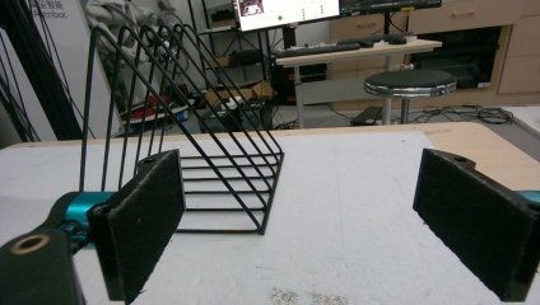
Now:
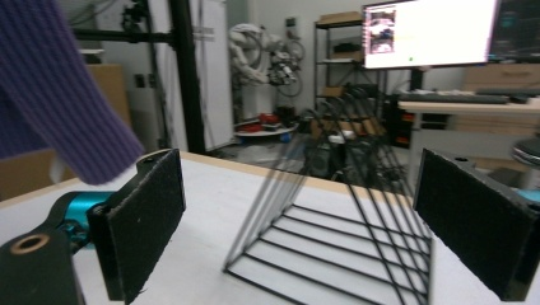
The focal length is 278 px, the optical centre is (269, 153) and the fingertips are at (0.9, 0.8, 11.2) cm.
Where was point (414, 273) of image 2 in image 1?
[271, 179]
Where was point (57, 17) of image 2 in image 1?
out of view
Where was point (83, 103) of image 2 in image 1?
out of view
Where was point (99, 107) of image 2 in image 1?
out of view
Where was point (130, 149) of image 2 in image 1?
out of view
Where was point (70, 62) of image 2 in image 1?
out of view
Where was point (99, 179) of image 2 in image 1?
out of view
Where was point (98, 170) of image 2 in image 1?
out of view
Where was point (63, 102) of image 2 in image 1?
out of view
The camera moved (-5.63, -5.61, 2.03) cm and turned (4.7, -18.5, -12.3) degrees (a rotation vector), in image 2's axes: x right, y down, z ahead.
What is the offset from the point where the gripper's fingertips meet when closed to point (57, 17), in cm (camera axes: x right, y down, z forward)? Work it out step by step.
In image 1: out of view, so can't triangulate
Depth ≈ 16.4 cm
Right of the camera = (x − centre x) × depth ÷ focal length = (57 − 269) × 16.4 ÷ 278 = -12.5 cm
Down from the camera = (y − centre y) × depth ÷ focal length = (17 − 153) × 16.4 ÷ 278 = -8.0 cm
Offset = (right, down, depth) − fingertips = (-12.5, -8.0, 16.4) − (0.9, 0.8, 11.2) = (-13.4, -8.8, 5.2) cm
If I closed now, would that point be between the fingertips? no
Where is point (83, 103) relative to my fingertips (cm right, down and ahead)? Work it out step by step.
In image 1: out of view, so can't triangulate
Depth ≈ 18.0 cm
Right of the camera ≈ -12.2 cm
Down from the camera ≈ -3.3 cm
Offset = (right, down, depth) − fingertips = (-12.2, -3.3, 18.0) − (0.9, 0.8, 11.2) = (-13.1, -4.1, 6.8) cm
If I closed now, would that point be between the fingertips? no
